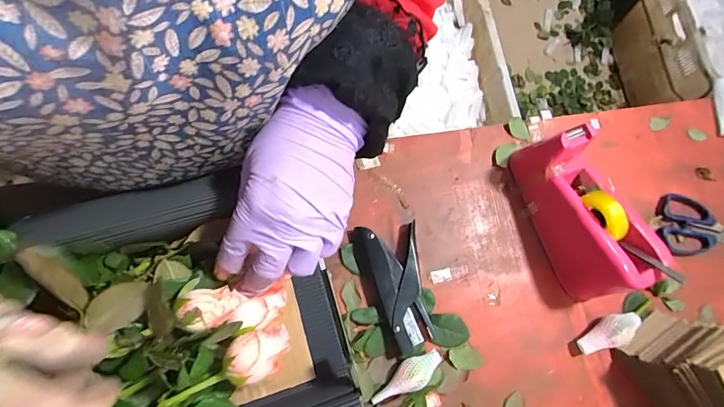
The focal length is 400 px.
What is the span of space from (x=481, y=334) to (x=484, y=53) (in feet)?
2.959

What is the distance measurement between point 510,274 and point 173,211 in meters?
0.390

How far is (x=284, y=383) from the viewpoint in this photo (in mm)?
328

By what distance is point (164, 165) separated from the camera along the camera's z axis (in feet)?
0.983

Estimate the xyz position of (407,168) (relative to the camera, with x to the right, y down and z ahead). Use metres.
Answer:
(0.061, -0.046, 0.524)

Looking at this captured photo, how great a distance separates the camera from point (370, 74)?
263 millimetres

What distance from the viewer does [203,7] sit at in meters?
0.185

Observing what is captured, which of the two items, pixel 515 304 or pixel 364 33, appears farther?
pixel 515 304

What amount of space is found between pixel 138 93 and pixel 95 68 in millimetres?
24

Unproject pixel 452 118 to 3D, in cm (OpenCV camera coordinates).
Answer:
(25.8, -23.9, 112.3)

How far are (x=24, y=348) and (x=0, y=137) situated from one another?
109 millimetres

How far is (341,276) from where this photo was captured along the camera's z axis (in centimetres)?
48.0

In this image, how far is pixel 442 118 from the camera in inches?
44.50

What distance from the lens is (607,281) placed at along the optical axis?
1.415 feet

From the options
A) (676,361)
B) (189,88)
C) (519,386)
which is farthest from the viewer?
(519,386)

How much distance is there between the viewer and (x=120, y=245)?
0.313m

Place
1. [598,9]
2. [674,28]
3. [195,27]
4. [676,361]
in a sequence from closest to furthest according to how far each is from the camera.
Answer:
[195,27] < [676,361] < [674,28] < [598,9]

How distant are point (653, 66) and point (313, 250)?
1.564 metres

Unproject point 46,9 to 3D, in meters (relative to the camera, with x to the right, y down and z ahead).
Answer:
(-0.117, -0.072, 0.155)

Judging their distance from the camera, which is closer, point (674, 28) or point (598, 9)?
point (674, 28)

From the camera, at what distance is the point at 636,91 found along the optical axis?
4.616 ft

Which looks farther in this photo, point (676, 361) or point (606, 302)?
point (606, 302)

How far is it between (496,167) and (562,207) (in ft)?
0.338
